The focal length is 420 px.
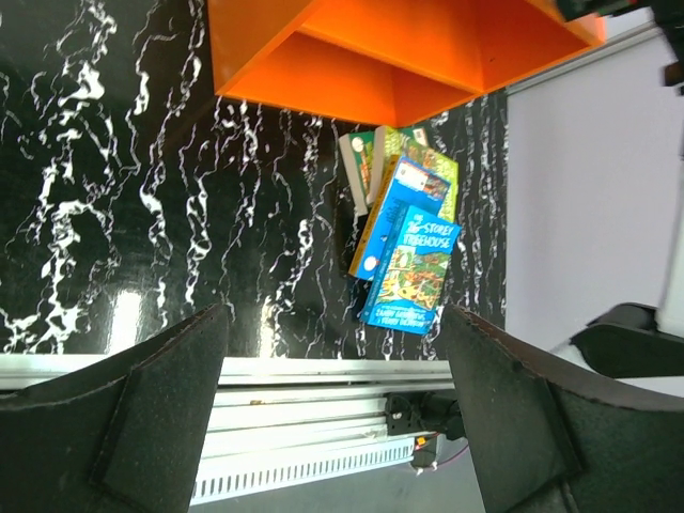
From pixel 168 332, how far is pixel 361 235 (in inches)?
23.19

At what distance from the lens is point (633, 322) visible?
45.7 cm

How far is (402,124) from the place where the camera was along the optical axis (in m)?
0.739

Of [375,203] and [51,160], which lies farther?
[375,203]

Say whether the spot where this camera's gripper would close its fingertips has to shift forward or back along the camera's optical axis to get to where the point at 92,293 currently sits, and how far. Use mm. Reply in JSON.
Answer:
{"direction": "forward", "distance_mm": 290}

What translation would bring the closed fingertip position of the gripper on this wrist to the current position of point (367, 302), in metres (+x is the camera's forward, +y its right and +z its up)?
(0.517, 0.039, -0.049)

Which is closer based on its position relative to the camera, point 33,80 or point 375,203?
point 33,80

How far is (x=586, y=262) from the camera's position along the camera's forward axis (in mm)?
869

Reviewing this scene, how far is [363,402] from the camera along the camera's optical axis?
0.667m

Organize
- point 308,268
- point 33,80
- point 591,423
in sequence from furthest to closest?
point 308,268, point 33,80, point 591,423

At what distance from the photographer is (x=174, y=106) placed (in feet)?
1.670

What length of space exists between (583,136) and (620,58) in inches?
6.76

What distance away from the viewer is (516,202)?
100.5 cm

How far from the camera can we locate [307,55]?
632 mm

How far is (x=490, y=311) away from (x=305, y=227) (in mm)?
510

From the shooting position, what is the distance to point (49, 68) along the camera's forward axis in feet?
1.409

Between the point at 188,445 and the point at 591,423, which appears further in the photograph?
the point at 188,445

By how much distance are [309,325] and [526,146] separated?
73.7cm

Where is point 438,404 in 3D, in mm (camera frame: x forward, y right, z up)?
(709, 162, -246)

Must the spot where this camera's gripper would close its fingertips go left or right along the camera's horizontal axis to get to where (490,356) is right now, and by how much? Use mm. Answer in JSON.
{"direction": "right", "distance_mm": 39}

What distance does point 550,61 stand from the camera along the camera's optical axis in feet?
1.755

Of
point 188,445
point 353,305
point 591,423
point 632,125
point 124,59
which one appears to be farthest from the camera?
point 632,125

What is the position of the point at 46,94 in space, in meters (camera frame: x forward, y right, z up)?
(0.426, -0.307, 0.171)

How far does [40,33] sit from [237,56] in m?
0.199

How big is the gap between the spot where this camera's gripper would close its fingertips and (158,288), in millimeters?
396

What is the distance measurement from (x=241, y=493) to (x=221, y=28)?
590 millimetres

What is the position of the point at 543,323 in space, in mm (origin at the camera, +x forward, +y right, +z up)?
(915, 441, -139)
